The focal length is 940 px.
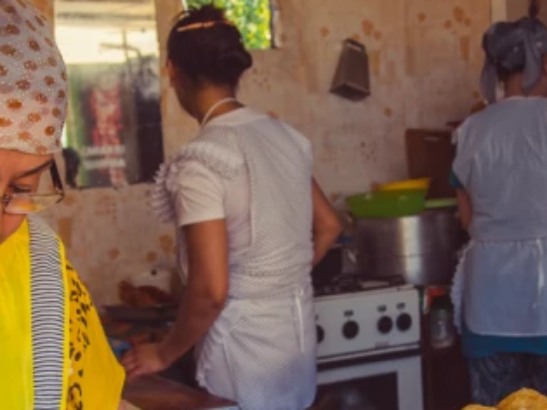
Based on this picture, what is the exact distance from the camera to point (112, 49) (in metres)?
4.60

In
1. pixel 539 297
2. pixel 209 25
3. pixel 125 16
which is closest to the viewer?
pixel 209 25

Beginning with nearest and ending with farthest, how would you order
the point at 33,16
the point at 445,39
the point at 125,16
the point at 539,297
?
the point at 33,16
the point at 539,297
the point at 125,16
the point at 445,39

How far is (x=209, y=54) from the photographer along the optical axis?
298 cm

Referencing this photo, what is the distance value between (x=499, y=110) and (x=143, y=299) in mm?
1763

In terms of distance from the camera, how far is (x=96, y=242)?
4612mm

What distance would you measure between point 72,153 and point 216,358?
1.85 m

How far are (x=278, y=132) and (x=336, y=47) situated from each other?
2.20m

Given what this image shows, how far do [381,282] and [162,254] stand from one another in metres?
1.14

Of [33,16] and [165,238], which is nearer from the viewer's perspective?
[33,16]

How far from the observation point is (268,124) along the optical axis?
3045mm

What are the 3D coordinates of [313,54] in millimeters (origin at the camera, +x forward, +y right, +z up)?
(5097, 214, 804)

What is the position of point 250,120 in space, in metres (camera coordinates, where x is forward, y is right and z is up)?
(3.00, -0.07, 0.27)

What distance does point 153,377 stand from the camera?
316cm

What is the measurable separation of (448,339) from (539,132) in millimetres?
1252

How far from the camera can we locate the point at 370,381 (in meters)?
4.13

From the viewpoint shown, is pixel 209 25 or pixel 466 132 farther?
pixel 466 132

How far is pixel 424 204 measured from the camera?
476cm

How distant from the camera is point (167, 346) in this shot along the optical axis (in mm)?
3030

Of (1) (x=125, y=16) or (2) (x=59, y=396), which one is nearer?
(2) (x=59, y=396)

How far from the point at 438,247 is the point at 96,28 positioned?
199 cm

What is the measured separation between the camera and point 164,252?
4.76 m

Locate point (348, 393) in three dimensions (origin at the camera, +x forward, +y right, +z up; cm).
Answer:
(408, 33, -83)
